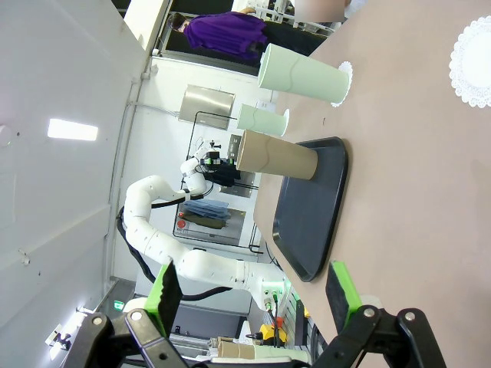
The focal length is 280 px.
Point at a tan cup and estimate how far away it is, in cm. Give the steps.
Pixel: (265, 153)
Opposite edges: (275, 174), (280, 139)
Apparent size = sqrt((280 - 275)^2 + (174 - 139)^2) = 35 px
Physical size ≈ 7.1 cm
Depth = focal length * physical size / apparent size = 280 * 7.1 / 35 = 56.8 cm
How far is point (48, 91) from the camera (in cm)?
180.0
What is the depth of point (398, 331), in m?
0.083
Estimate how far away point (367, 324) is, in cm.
8.1
